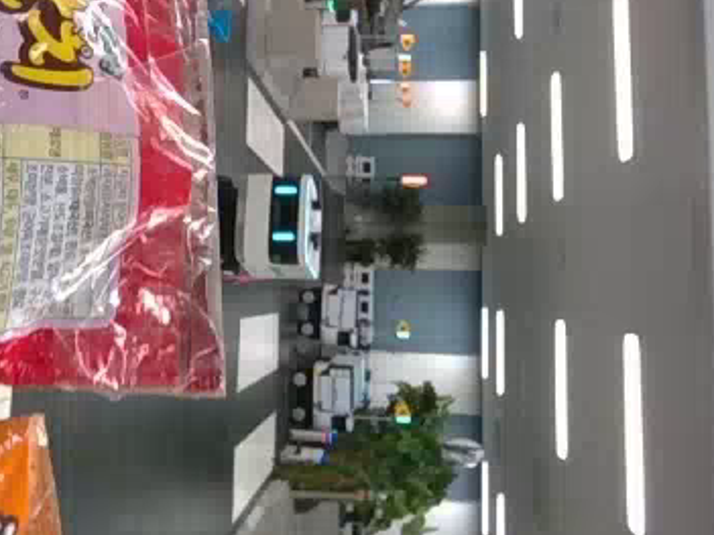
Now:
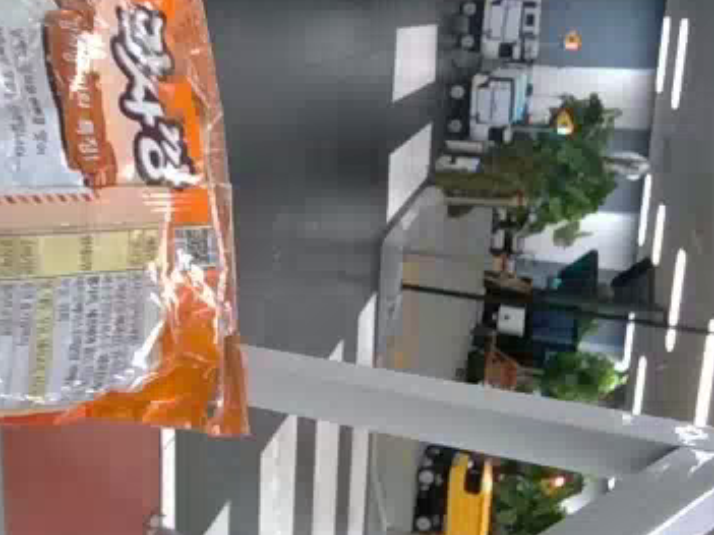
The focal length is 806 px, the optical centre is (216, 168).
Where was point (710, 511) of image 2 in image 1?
out of view
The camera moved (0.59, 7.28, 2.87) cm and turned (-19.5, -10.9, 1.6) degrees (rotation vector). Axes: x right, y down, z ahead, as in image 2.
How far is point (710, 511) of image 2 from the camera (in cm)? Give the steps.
In image 1: out of view, so can't triangulate
Depth ~ 20.7 cm
